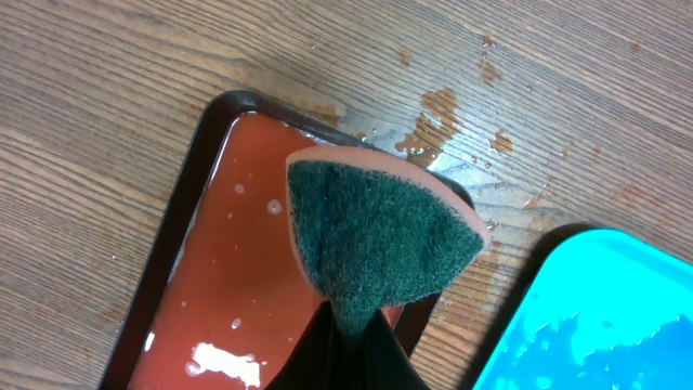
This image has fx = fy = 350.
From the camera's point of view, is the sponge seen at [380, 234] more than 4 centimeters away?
Yes.
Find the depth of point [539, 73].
Looks like 26.2 centimeters.
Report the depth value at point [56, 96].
25.3 centimeters from the camera.
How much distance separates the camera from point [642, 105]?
Point [642, 105] sits about 26.6 centimeters away.
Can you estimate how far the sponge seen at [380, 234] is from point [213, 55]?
Somewhere around 22.9 centimeters.
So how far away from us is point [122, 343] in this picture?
Looks like 23.9 centimeters.
